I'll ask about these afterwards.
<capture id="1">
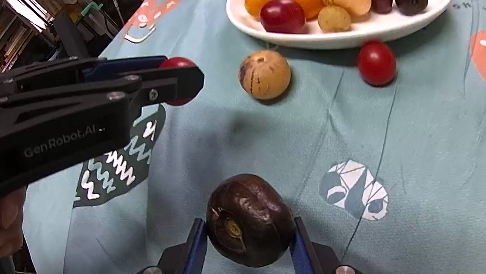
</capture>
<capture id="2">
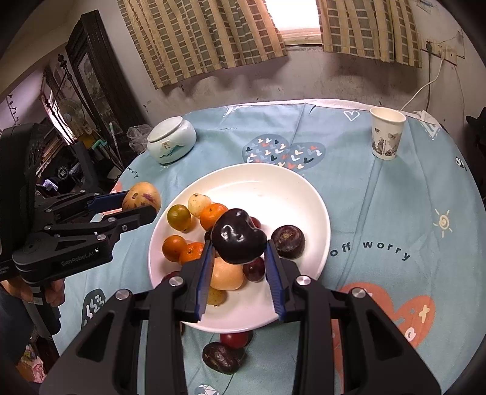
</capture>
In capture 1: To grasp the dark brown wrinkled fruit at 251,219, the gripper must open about 1.7 inches.
